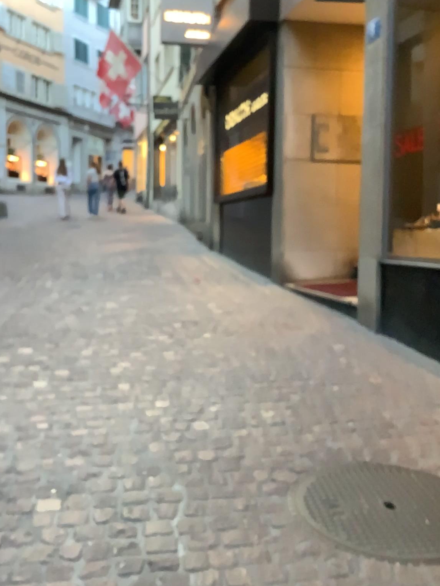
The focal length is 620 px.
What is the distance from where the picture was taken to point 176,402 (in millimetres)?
3330

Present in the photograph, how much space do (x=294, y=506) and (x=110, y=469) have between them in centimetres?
77

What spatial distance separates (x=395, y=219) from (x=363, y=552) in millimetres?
3216

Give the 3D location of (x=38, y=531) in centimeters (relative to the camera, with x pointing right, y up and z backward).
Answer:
(-61, -81, -213)

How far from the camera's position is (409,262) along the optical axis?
14.1ft

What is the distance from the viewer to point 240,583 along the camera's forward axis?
1.90m

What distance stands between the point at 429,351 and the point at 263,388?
4.23ft

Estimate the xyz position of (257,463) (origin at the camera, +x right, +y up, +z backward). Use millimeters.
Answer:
(157, -719, -2679)

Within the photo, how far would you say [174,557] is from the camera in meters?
2.02

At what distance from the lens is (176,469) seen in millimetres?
2602

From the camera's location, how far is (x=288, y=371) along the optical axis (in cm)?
388

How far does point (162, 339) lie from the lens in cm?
456

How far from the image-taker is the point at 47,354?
4160 mm

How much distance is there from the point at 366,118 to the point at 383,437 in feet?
9.22

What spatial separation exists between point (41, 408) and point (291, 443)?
1.28 meters

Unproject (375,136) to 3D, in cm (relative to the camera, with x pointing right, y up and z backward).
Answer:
(119, 121, -477)

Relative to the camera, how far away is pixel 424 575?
1.96 metres
